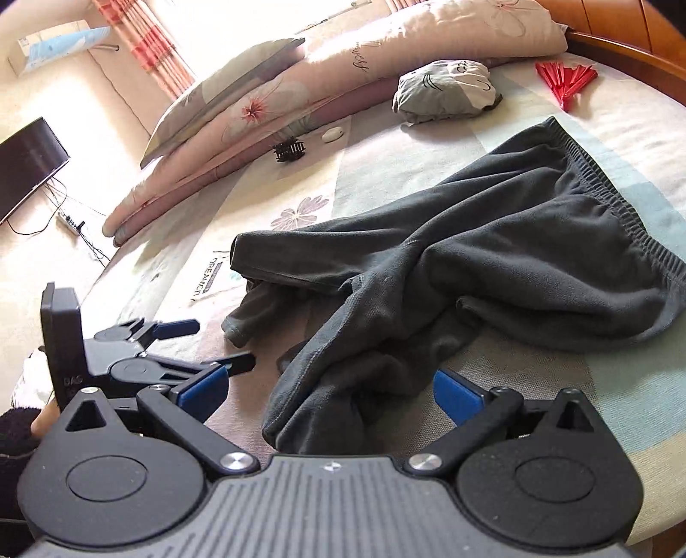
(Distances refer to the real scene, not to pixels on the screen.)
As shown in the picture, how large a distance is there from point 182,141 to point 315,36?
1.704 m

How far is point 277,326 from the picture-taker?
1.134 ft

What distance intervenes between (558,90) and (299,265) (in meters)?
0.578

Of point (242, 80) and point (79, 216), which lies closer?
point (242, 80)

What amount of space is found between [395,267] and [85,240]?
212.2cm

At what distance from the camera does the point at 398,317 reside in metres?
0.221

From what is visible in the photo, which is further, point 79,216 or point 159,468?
point 79,216

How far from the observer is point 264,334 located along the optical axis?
1.141 ft

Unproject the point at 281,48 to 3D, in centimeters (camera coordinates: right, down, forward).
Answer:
(-15.1, -71.4, 71.1)

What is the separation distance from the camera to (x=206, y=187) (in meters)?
0.998

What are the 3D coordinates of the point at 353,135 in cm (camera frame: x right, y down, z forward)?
(4.4, -36.2, 65.8)

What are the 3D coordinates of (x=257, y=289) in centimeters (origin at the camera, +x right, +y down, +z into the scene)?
(-8.3, -0.7, 34.4)

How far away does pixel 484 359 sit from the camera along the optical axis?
0.210 m

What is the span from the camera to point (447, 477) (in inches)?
2.19

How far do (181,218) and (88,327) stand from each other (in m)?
0.458

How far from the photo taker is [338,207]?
46.1cm

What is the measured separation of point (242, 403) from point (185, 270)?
1.299 feet

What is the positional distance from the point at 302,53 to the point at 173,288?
0.762 m

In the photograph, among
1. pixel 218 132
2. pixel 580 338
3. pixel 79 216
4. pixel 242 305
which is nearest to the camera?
pixel 580 338

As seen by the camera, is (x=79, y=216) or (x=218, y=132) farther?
(x=79, y=216)

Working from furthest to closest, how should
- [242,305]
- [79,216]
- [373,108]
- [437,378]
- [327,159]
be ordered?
[79,216], [373,108], [327,159], [242,305], [437,378]

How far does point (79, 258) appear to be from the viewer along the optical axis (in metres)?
1.524

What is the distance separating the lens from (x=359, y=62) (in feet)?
2.108
